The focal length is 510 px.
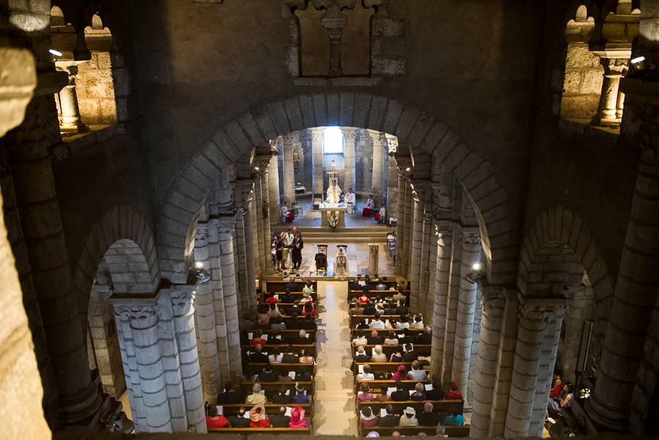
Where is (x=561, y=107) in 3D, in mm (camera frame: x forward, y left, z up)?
(7336, -3344, 1617)

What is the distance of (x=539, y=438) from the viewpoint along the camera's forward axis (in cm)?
373

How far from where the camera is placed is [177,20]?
8.15 meters

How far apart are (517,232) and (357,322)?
9.14 meters

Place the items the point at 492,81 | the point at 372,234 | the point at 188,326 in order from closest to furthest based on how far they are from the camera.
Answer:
the point at 492,81 → the point at 188,326 → the point at 372,234

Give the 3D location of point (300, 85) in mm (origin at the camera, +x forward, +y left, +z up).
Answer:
(8391, 477, 2212)

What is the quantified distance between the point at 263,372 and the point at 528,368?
7.57 metres

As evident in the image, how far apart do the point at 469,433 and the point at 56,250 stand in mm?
9431

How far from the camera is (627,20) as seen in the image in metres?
6.23

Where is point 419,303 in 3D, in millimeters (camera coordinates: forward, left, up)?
(17703, -3123, -2907)

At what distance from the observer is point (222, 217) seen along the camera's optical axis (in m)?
13.3

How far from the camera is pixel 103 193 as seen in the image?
7148 millimetres

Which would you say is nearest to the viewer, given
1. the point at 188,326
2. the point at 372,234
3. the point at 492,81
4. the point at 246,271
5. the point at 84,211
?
the point at 84,211

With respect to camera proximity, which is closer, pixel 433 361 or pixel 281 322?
pixel 433 361

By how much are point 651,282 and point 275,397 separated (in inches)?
398

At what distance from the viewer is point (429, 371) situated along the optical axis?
14.6m

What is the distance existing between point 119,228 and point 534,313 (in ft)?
22.2

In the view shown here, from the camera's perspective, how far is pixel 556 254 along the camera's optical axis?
813 cm

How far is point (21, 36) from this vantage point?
15.0ft

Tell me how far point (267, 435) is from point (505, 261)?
615 centimetres

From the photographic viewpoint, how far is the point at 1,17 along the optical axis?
4.25 m

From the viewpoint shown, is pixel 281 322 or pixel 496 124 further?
pixel 281 322
